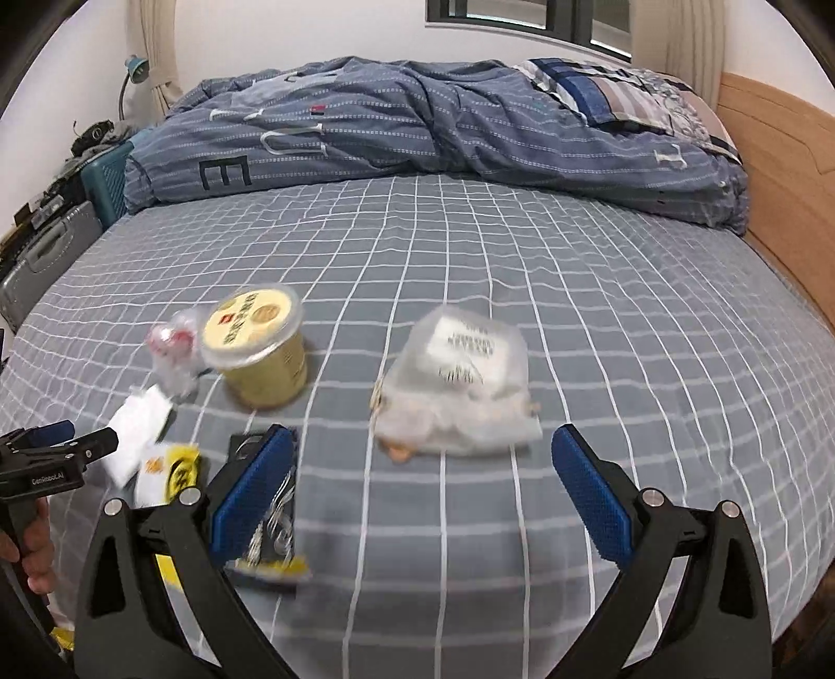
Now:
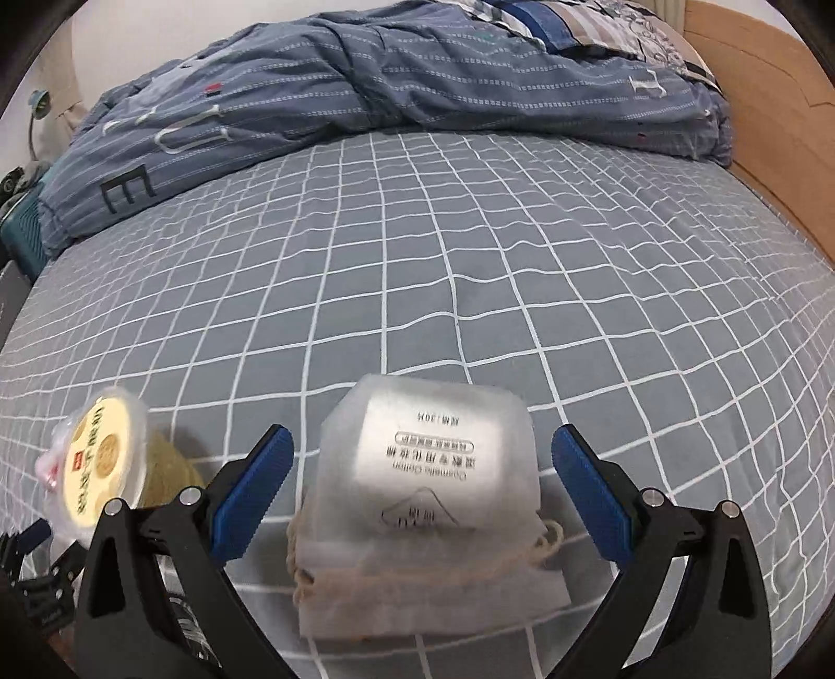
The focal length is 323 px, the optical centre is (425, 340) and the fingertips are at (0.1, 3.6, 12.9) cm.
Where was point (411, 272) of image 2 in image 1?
[464, 274]
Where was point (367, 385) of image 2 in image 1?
[440, 311]
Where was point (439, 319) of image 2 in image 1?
[480, 300]
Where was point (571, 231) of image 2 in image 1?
[578, 267]
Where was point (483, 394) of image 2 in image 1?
[502, 324]
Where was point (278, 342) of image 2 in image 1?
[373, 296]
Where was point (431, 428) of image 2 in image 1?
[472, 333]
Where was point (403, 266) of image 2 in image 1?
[459, 270]
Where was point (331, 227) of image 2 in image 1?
[410, 239]
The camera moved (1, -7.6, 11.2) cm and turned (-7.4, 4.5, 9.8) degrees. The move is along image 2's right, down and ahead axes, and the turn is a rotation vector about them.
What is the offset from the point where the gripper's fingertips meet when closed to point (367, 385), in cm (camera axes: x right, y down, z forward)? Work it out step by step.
Match in image 1: (440, 311)
Lens distortion: small
Corrected for the turn = (440, 311) rotated by (7.4, -4.5, -9.8) degrees = (406, 268)
Disparity in y = 268 − 385 = -117 px
Pixels from centre = 268 − 340 = -72 px
Depth = (focal length × move down − pixels from centre × move ahead) ÷ disparity = (323 × (-7.6) − (-72) × 11.2) ÷ (-117) = (-2454.8 − (-806.4)) ÷ (-117) = -1648.4 ÷ (-117) = 14.1 cm
Right of the camera = (x − centre x) × depth ÷ focal length = (367 − 425) × 14.1 ÷ 323 = -2.5 cm
Down from the camera = (y − centre y) × depth ÷ focal length = (385 − 340) × 14.1 ÷ 323 = 2.0 cm
From the fingertips = (right, down, depth) − fingertips = (-2.5, 2.0, 14.1) − (0.1, 3.6, 12.9) = (-2.6, -1.6, 1.2) cm
Between the fingers? maybe
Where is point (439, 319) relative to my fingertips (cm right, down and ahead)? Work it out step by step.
Match in image 1: (480, 300)
Lens distortion: small
Corrected for the turn = (480, 300) rotated by (7.4, -4.5, -9.8) degrees = (444, 251)
Disparity in y = 251 − 319 = -68 px
Pixels from centre = 251 − 340 = -89 px
Depth = (focal length × move down − pixels from centre × move ahead) ÷ disparity = (323 × (-7.6) − (-89) × 11.2) ÷ (-68) = (-2454.8 − (-996.8)) ÷ (-68) = -1458 ÷ (-68) = 21.4 cm
Right of the camera = (x − centre x) × depth ÷ focal length = (439 − 425) × 21.4 ÷ 323 = 0.9 cm
Down from the camera = (y − centre y) × depth ÷ focal length = (319 − 340) × 21.4 ÷ 323 = -1.4 cm
From the fingertips = (right, down, depth) − fingertips = (0.9, -1.4, 21.4) − (0.1, 3.6, 12.9) = (0.8, -5.0, 8.5) cm
Between the fingers? no
